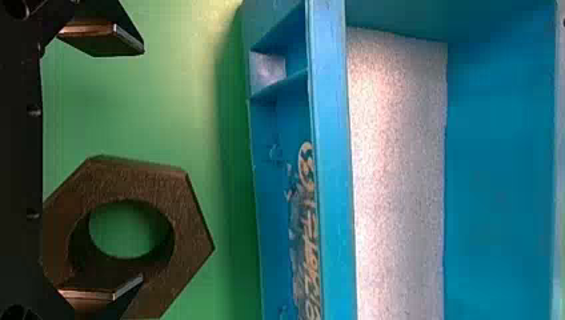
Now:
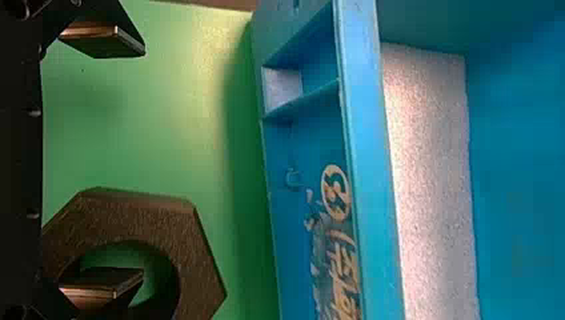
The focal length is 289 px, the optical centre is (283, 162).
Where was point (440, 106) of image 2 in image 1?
[420, 91]
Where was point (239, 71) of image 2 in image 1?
[229, 53]
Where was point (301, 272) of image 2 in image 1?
[280, 236]
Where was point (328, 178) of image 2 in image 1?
[303, 153]
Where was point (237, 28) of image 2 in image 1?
[229, 10]
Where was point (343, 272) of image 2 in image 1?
[312, 235]
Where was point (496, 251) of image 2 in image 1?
[461, 226]
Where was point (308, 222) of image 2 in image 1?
[287, 192]
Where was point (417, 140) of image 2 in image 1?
[395, 123]
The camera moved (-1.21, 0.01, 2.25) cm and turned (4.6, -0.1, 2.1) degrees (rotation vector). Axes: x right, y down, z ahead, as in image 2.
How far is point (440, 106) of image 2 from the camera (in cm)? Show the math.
In image 1: (420, 91)
Lens distortion: small
Corrected for the turn = (420, 91) rotated by (-4.6, 0.1, -2.1) degrees = (416, 110)
Parallax in x = 416 - 440 = -24 px
Pixels from centre = 416 - 283 = 133 px
Depth = (focal length * move right - pixels from centre * move ahead) / parallax = (289 * (-1.21) - 133 * 2.25) / (-24) = (-349.69 - 299.25) / (-24) = -648.94 / (-24) = 27.0 cm
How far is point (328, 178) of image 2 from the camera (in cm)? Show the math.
In image 1: (303, 153)
Lens distortion: small
Corrected for the turn = (303, 153) rotated by (-4.6, 0.1, -2.1) degrees = (304, 175)
Parallax in x = 304 - 328 = -24 px
Pixels from centre = 304 - 283 = 21 px
Depth = (focal length * move right - pixels from centre * move ahead) / parallax = (289 * (-1.21) - 21 * 2.25) / (-24) = (-349.69 - 47.25) / (-24) = -396.94 / (-24) = 16.5 cm
